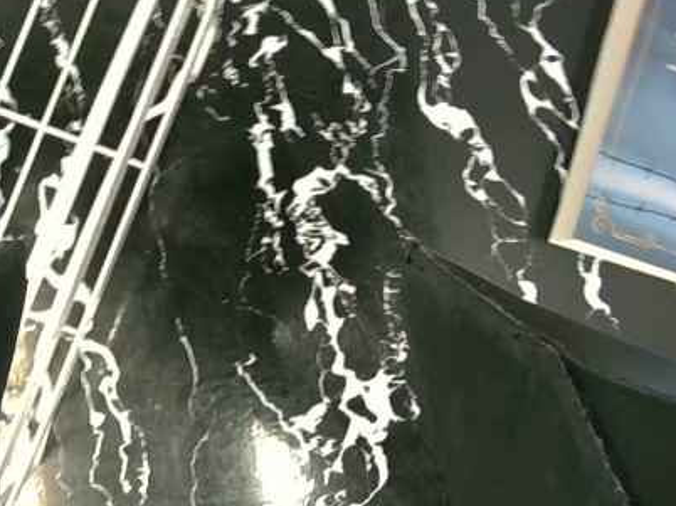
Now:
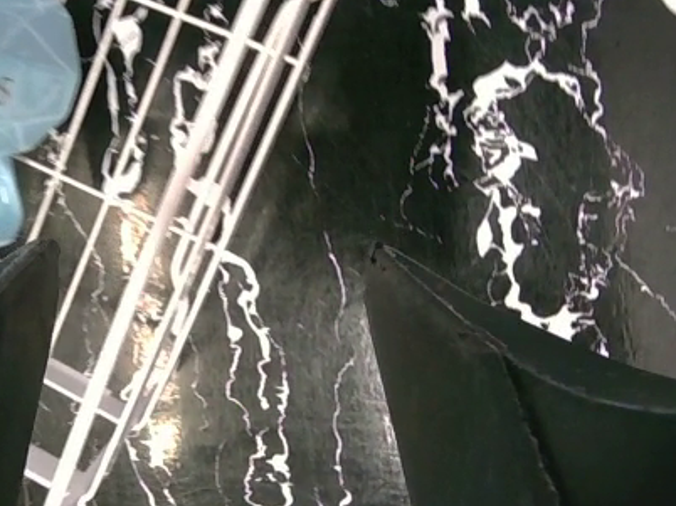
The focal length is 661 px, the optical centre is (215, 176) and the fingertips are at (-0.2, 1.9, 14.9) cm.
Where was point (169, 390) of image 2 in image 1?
[33, 483]
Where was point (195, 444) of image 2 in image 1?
out of view
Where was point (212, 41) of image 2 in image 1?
[72, 150]
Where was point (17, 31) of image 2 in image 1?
out of view
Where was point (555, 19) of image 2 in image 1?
[352, 131]
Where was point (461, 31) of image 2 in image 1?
[280, 141]
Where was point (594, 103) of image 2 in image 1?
[386, 197]
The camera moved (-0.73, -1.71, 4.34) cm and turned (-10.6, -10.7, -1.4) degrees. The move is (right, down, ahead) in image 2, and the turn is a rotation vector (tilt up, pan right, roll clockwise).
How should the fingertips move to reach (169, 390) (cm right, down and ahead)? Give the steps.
Match in image 1: (33, 483)
Lens distortion: small
With the camera's turn undone = (33, 483) rotated by (10.6, 10.7, 1.4) degrees = (163, 335)
Parallax in y = 335 − 390 = -55 px
Pixels from centre = 335 − 176 = 159 px
Depth = (focal length × move down − pixels from centre × move ahead) ÷ parallax = (661 × (-1.71) − 159 × 4.34) ÷ (-55) = (-1130.31 − 690.06) ÷ (-55) = -1820.37 ÷ (-55) = 33.1 cm
Right of the camera = (x − centre x) × depth ÷ focal length = (169 − 215) × 33.1 ÷ 661 = -2.3 cm
Down from the camera = (y − centre y) × depth ÷ focal length = (390 − 176) × 33.1 ÷ 661 = 10.7 cm
Offset = (right, down, depth) − fingertips = (-2.3, 10.7, 33.1) − (-0.2, 1.9, 14.9) = (-2.1, 8.8, 18.2) cm
Would closing now pinch that exact spot? no
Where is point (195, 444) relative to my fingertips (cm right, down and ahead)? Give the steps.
Match in image 1: out of view, so can't triangulate
Estimated depth ≈ 33.7 cm
Right of the camera = (x − centre x) × depth ÷ focal length = (195 − 215) × 33.7 ÷ 661 = -1.0 cm
Down from the camera = (y − centre y) × depth ÷ focal length = (444 − 176) × 33.7 ÷ 661 = 13.7 cm
Offset = (right, down, depth) − fingertips = (-1.0, 13.7, 33.7) − (-0.2, 1.9, 14.9) = (-0.8, 11.8, 18.8) cm
Would closing now pinch that exact spot? no
